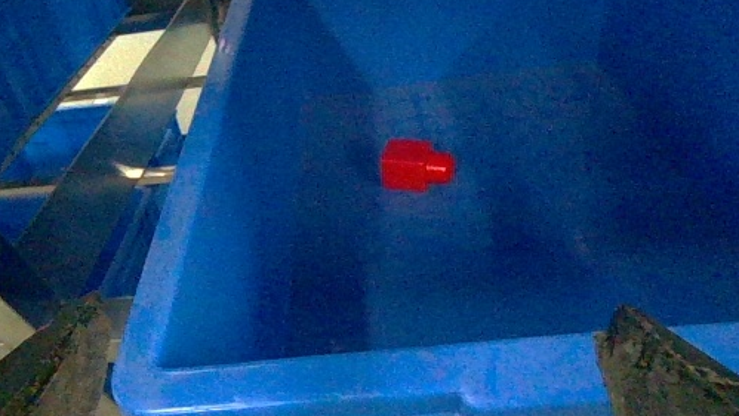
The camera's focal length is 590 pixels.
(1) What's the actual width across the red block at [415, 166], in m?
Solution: approx. 0.063 meters
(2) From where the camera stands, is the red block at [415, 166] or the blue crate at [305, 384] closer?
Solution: the blue crate
